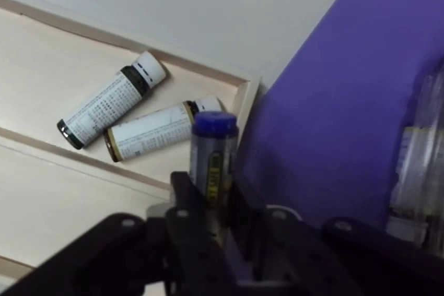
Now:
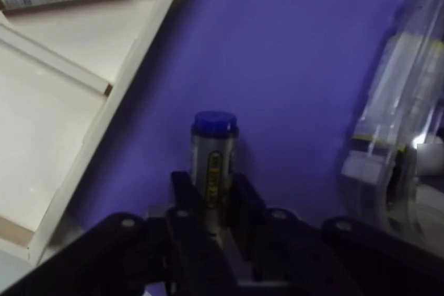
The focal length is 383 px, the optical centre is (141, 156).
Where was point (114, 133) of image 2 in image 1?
hidden
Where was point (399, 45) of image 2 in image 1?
[414, 135]
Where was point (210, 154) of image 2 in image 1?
moved
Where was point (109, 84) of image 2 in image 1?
hidden
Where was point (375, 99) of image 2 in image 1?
[403, 177]
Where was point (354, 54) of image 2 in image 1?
[380, 138]
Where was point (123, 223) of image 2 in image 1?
on the gripper
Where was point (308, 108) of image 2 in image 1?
[351, 185]
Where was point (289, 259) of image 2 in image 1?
on the gripper
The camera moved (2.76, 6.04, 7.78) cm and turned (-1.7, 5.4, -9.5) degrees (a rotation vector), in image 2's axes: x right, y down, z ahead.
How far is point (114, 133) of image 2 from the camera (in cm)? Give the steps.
Same point in image 1: hidden, so can't triangulate
Depth ≈ 20.1 cm
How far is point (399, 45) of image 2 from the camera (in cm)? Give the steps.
Same point in image 1: (414, 135)
Lens distortion: small
With the camera's turn undone = (414, 135) rotated by (1.7, -5.4, 9.5) degrees = (364, 165)
Disparity in y = 165 − 45 = 120 px
Pixels from centre = 165 − 156 = 9 px
Depth = (focal length × move down − pixels from centre × move ahead) ÷ disparity = (383 × 6.04 − 9 × 7.78) ÷ 120 = (2313.32 − 70.02) ÷ 120 = 2243.3 ÷ 120 = 18.7 cm
